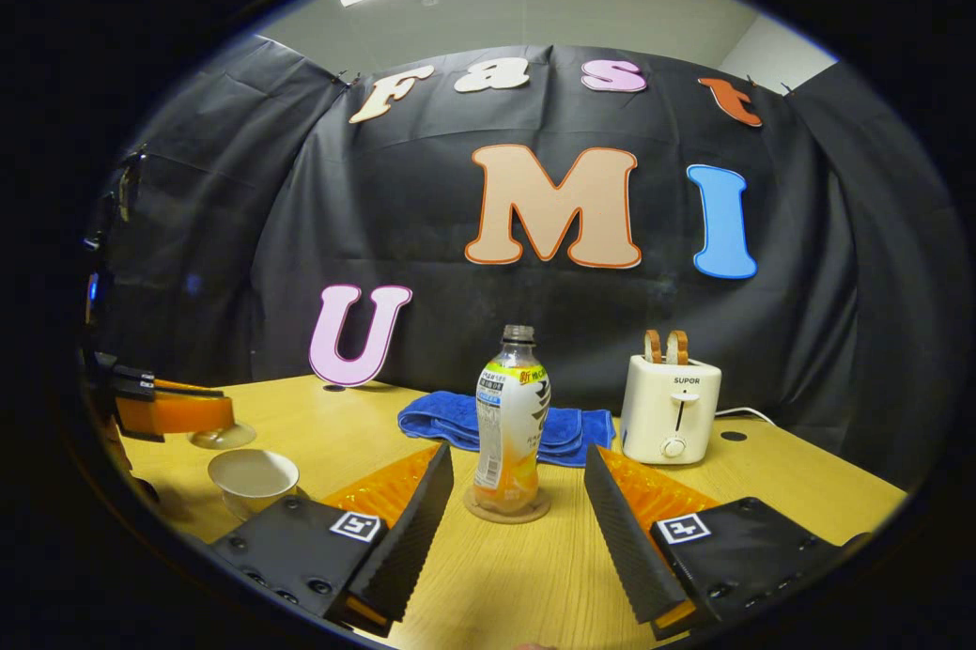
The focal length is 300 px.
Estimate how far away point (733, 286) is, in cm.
53.1
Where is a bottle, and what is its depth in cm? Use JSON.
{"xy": [515, 383], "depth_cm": 22.6}
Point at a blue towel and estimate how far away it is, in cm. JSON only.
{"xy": [440, 416], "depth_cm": 43.0}
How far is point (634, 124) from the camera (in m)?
0.569
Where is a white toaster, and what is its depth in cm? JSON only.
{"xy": [670, 404], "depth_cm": 34.9}
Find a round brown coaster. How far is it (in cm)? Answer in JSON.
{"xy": [540, 505], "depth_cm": 26.8}
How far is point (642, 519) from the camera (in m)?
0.077
